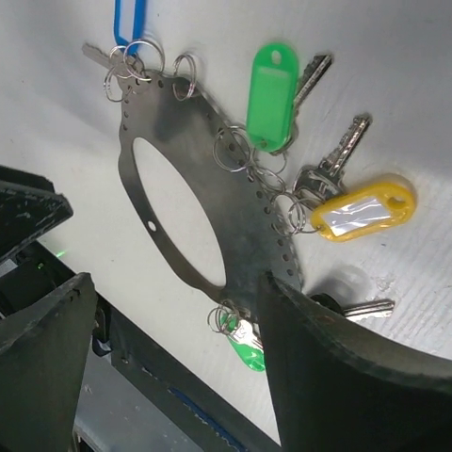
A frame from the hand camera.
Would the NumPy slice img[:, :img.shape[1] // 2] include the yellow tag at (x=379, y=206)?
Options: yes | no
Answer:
no
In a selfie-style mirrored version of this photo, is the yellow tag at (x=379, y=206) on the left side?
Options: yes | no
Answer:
yes
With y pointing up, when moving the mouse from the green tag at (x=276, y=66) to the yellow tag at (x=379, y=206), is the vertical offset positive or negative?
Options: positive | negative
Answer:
negative
